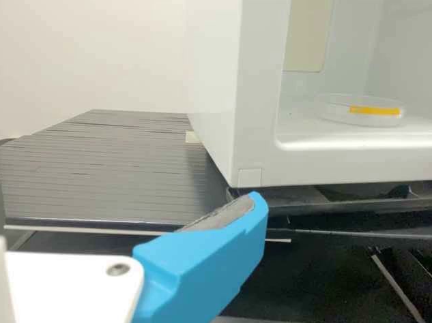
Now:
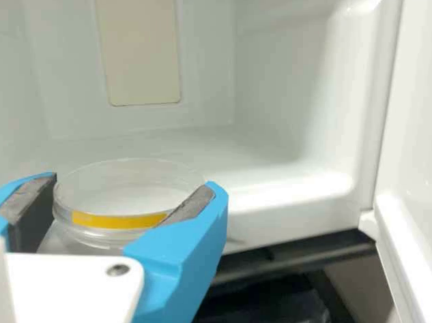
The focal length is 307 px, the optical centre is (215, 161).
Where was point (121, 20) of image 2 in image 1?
out of view
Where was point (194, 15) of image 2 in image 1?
out of view
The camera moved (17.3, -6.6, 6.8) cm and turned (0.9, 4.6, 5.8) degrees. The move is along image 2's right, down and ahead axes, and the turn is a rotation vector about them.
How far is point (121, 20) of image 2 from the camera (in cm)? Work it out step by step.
Match in image 1: out of view, so can't triangulate
Depth: about 39.8 cm
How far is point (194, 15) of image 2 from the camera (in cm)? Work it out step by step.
Match in image 1: out of view, so can't triangulate
Depth: about 41.5 cm
